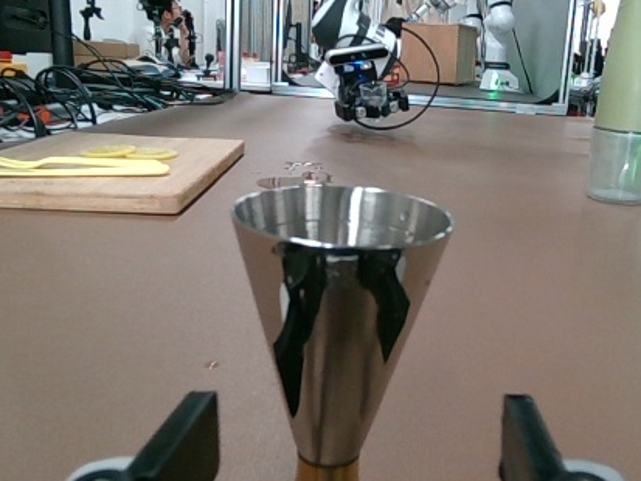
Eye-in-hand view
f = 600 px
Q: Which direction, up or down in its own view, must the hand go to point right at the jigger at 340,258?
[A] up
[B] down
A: A
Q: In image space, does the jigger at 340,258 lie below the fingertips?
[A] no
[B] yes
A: A
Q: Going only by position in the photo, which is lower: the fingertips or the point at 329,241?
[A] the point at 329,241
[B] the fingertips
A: B
